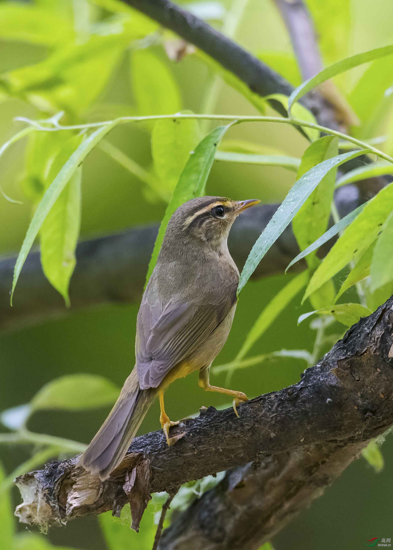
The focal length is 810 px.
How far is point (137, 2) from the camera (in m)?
0.362
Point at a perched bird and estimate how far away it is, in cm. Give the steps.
Position in the image: (176, 322)
Edges: (105, 478), (227, 198)
Size in pixels = √((227 - 105)² + (478 - 198)²) = 305 px
Physical size ≈ 11.6 cm
Depth = focal length × physical size / size in pixels = 810 × 11.6 / 305 = 30.8 cm
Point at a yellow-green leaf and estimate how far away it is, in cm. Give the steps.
Position in the image: (273, 311)
Edges: (234, 360), (306, 270)
Size in pixels = √((306 - 234)² + (360 - 270)²) = 115 px
Physical size ≈ 4.4 cm
Depth = focal length × physical size / size in pixels = 810 × 4.4 / 115 = 31.0 cm
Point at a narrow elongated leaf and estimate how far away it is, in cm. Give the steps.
Position in the image: (55, 194)
Edges: (11, 303), (116, 119)
Size in pixels = √((116 - 11)² + (303 - 119)²) = 212 px
Physical size ≈ 6.9 cm
Depth = focal length × physical size / size in pixels = 810 × 6.9 / 212 = 26.4 cm
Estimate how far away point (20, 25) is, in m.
0.401
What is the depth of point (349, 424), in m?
0.259
